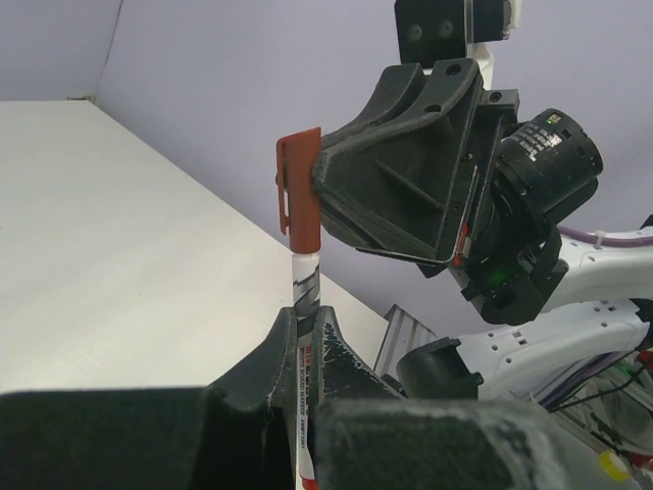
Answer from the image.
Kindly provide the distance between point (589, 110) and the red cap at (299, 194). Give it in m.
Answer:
About 0.61 metres.
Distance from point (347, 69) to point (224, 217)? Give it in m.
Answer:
About 0.32 metres.
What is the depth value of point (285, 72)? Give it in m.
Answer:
About 0.68 metres.
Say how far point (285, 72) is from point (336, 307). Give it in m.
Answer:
About 0.41 metres.
